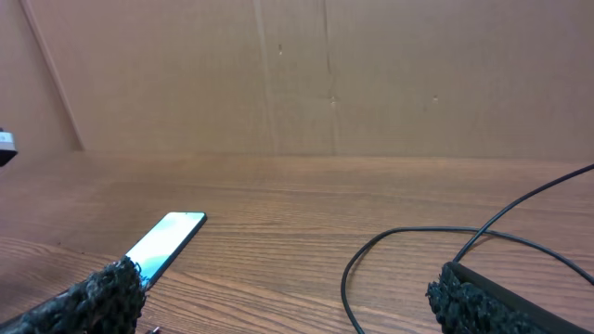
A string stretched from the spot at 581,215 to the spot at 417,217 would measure 19.6 centimetres.
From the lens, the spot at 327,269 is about 35.5 centimetres away.
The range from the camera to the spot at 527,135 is 50.9 centimetres.
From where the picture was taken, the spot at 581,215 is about 37.7 centimetres away.
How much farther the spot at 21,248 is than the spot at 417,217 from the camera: 6.8 centimetres.
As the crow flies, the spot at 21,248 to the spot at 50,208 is 14.3 centimetres.
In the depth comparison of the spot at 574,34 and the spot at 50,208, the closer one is the spot at 574,34.
